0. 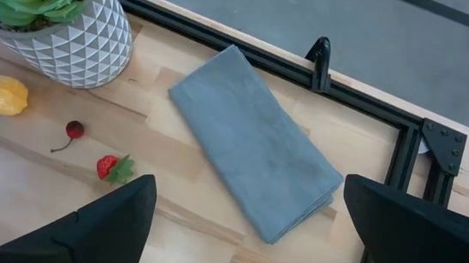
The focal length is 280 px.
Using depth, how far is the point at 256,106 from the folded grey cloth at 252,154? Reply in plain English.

~2.5 inches

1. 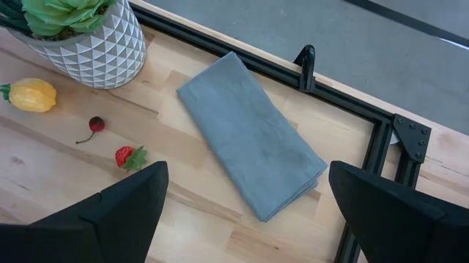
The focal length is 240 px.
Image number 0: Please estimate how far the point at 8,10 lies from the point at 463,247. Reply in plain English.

It comes to 12.9 inches.

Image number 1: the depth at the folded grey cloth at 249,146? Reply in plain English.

It's about 14.3 inches away.

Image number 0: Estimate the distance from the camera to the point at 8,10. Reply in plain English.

Estimated at 9.3 inches.

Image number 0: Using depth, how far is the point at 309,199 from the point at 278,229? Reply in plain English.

Around 2.2 inches, point to point.

